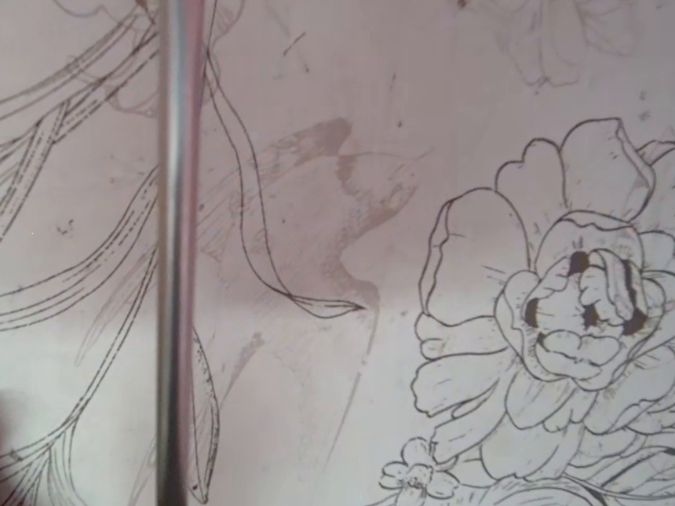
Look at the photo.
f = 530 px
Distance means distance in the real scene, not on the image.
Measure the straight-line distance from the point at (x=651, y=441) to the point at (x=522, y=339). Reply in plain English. Measured in 3D, the distance from the point at (x=651, y=441) to the point at (x=522, y=339) is 0.062 m.
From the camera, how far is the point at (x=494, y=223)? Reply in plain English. By my estimate, the point at (x=494, y=223) is 0.175 m from the camera.
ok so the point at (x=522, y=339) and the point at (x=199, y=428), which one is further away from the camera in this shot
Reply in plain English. Of the point at (x=522, y=339) and the point at (x=199, y=428), the more remote from the camera is the point at (x=522, y=339).
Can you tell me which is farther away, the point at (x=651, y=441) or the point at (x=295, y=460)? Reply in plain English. In terms of distance to the camera, between the point at (x=651, y=441) and the point at (x=295, y=460) the larger belongs to the point at (x=651, y=441).
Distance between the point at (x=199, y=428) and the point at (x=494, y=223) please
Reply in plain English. From the point at (x=199, y=428) to the point at (x=494, y=223) it is 0.102 m.
